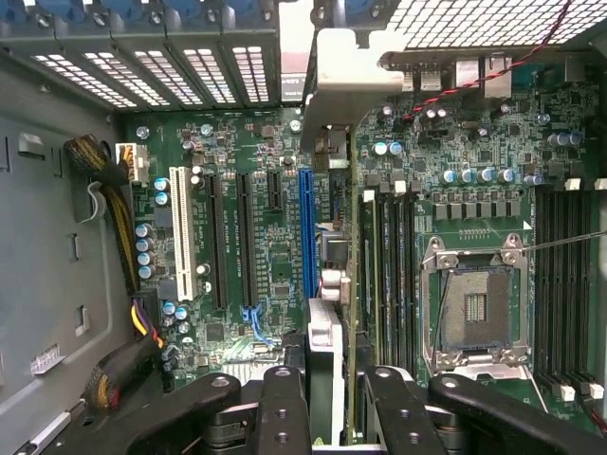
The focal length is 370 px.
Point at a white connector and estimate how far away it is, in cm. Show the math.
Position in the image: (180, 175)
Edge pixels: (179, 166), (187, 300)
Apparent span = sqrt((187 - 179)^2 + (300 - 166)^2) = 134 px
Physical span: about 8.5 cm
Distance = focal length * physical span / apparent span = 370 * 8.5 / 134 = 23.5 cm
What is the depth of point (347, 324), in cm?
13.2
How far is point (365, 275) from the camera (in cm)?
25.5
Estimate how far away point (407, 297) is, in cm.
25.8
